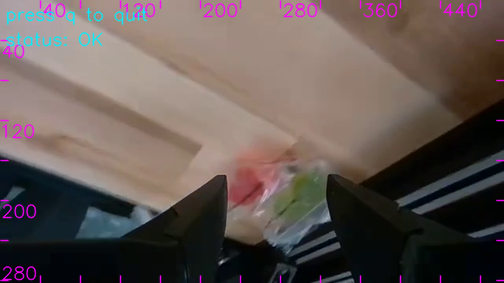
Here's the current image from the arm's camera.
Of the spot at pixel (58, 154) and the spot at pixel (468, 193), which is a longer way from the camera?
the spot at pixel (58, 154)
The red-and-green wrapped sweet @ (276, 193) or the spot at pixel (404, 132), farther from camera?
the red-and-green wrapped sweet @ (276, 193)
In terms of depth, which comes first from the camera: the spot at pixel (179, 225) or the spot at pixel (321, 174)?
the spot at pixel (179, 225)
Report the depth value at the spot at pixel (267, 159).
approximately 144 millimeters
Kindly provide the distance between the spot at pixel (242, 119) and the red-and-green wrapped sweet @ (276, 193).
approximately 58 millimeters
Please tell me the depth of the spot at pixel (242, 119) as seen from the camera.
approximately 125 millimeters
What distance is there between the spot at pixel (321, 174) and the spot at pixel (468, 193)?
approximately 67 millimeters
